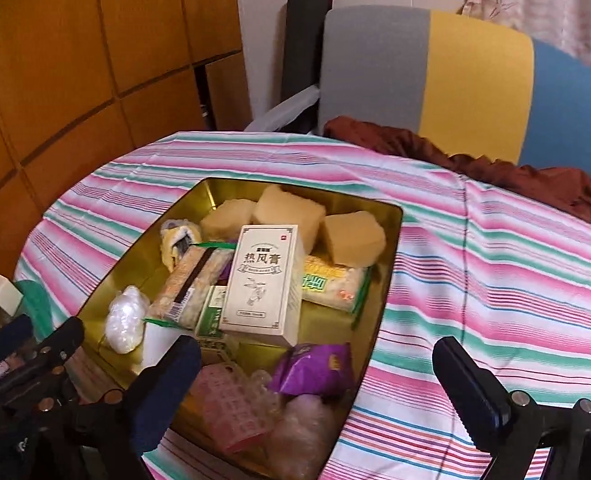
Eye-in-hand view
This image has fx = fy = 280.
Which object lies further away from the lens, the point at [390, 25] or the cracker pack at pixel [191, 287]? the point at [390, 25]
Which object lies further away from the lens, the purple packet at pixel [316, 369] or the striped tablecloth at pixel [521, 283]? the striped tablecloth
Which object lies further away from the lens, the point at [429, 134] or the point at [258, 89]? the point at [258, 89]
Which object lies further away from the lens, the point at [422, 186] or the point at [301, 88]? the point at [301, 88]
Which object lies further away from the lens, the point at [191, 55] or the point at [108, 181]? the point at [191, 55]
